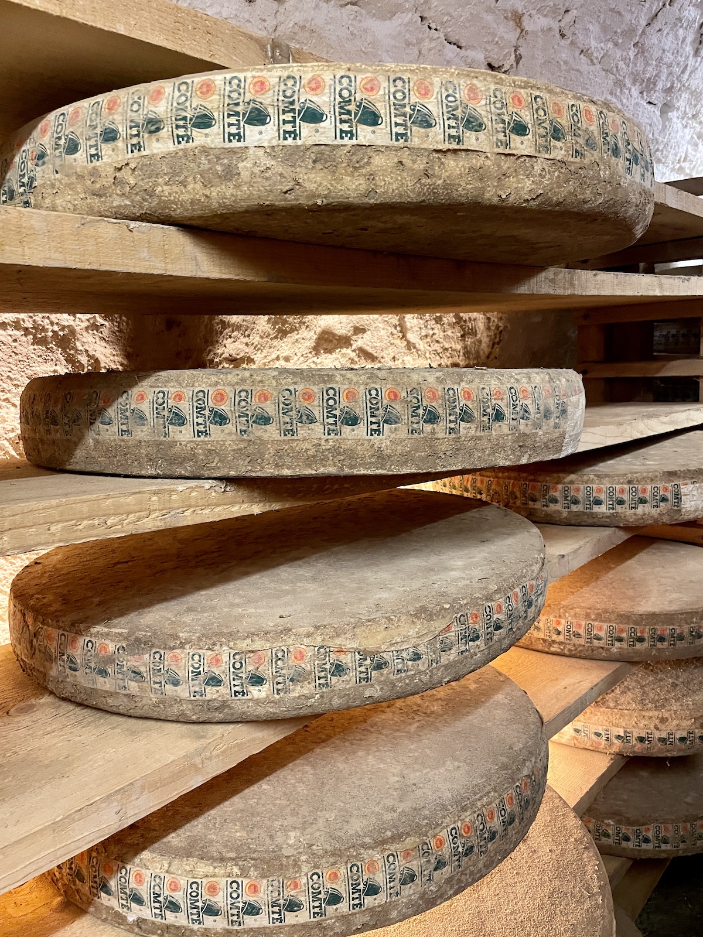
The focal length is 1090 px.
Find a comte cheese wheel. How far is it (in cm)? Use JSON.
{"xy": [301, 420], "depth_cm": 119.0}
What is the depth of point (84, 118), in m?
1.100
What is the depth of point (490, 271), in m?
1.519
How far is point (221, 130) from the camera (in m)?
1.055
